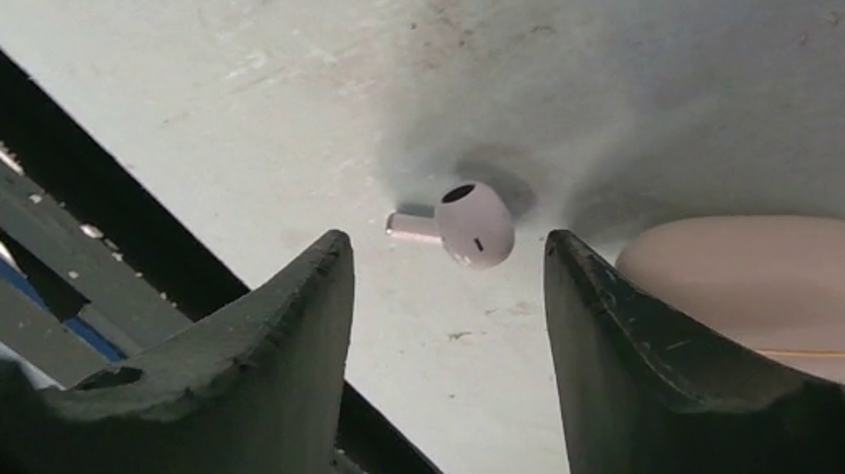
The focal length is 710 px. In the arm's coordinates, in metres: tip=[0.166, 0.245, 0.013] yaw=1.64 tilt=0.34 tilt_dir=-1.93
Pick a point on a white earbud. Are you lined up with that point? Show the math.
White earbud: pixel (470, 225)
Going straight down, the gripper lands at: (445, 241)
Gap right in the picture ≈ 0.005 m
Gap up in the picture ≈ 0.007 m
Picture right, in the arm's axes = (cos(yaw), sin(yaw)) = (cos(1.64), sin(1.64)) = (-0.069, 0.998)
Picture up, in the arm's axes = (-sin(yaw), cos(yaw)) = (-0.998, -0.069)
Move = gap right * picture right + gap up * picture up = 0.005 * (-0.069, 0.998) + 0.007 * (-0.998, -0.069) = (-0.007, 0.005) m
Goal = tip + move = (0.166, 0.245) + (-0.007, 0.005) = (0.159, 0.250) m
Length of the move = sqrt((-0.007)^2 + 0.005^2) = 0.009 m
Lined up (within 0.02 m)? 0.009 < 0.02, so yes
